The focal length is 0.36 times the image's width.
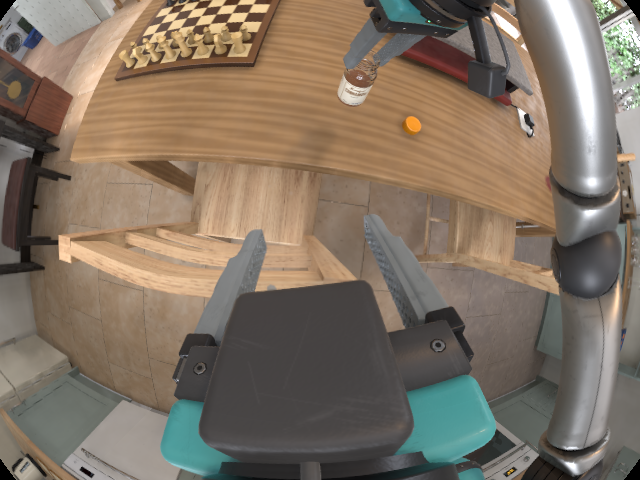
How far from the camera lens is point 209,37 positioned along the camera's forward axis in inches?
13.79

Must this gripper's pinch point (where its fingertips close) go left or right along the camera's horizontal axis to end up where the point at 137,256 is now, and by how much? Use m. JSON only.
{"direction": "left", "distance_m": 0.240}

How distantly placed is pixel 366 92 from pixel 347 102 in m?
0.036

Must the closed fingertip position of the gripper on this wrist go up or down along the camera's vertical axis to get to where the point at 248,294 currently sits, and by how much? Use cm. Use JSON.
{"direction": "down", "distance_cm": 1.8}

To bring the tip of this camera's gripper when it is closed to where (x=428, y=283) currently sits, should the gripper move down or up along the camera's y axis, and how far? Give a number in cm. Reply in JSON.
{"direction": "down", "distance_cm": 2.4}

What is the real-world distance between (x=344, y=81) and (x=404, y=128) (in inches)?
8.53

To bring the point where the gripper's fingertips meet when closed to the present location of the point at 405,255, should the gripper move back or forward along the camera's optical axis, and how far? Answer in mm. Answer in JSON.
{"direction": "back", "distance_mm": 58}

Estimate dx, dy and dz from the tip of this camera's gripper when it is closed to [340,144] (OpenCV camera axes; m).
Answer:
(0.043, -0.175, 0.248)

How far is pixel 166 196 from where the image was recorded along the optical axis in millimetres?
1071

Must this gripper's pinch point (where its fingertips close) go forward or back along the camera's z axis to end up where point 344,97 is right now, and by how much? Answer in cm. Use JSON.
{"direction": "forward", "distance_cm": 12.9}

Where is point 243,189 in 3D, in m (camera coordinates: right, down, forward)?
(-0.238, -0.157, 0.689)

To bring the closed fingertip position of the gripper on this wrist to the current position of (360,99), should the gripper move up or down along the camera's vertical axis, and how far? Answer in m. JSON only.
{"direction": "up", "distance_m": 0.200}

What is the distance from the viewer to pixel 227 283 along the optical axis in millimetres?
108

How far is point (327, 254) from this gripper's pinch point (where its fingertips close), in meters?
0.202

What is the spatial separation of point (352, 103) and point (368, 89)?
0.038m

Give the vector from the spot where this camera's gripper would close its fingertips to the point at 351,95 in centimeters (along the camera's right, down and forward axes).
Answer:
(4.9, -19.9, 11.7)

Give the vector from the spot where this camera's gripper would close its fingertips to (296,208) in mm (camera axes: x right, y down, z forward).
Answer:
(-68, -91, 542)

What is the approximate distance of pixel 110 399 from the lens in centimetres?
84.5

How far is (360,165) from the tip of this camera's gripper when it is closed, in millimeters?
298

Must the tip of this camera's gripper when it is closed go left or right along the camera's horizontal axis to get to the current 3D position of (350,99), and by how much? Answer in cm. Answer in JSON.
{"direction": "right", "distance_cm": 4.9}
